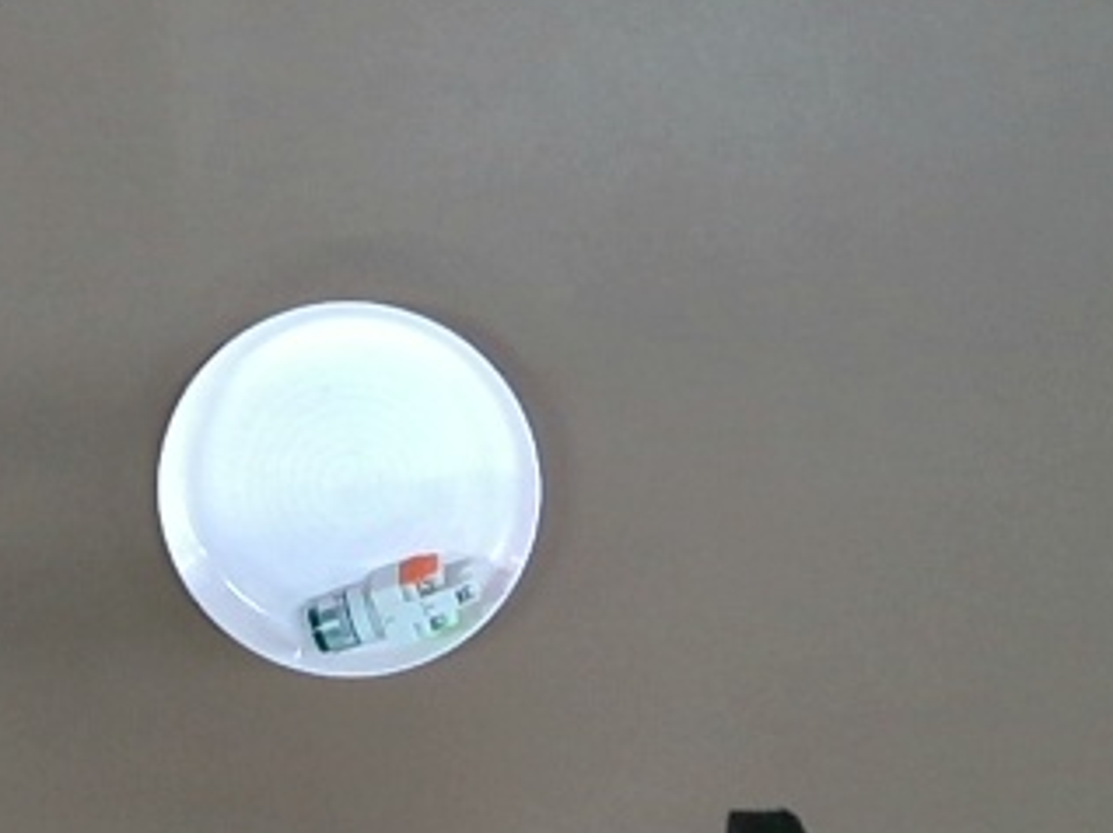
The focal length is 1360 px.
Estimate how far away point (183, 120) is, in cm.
65.3
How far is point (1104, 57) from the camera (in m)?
0.644
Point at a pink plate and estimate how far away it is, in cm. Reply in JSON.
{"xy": [323, 453], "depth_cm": 66.6}
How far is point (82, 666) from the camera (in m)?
0.685
